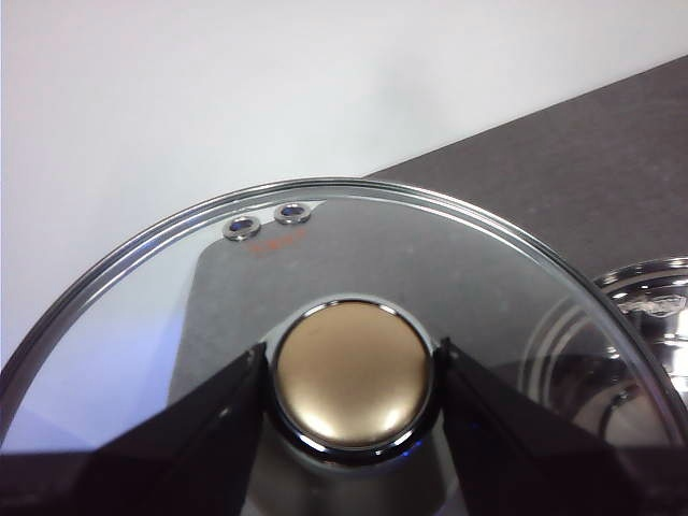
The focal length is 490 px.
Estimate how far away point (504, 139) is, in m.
0.79
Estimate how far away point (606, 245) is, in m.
0.58
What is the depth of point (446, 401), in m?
0.12
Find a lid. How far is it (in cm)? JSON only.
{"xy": [359, 278], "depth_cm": 18.3}
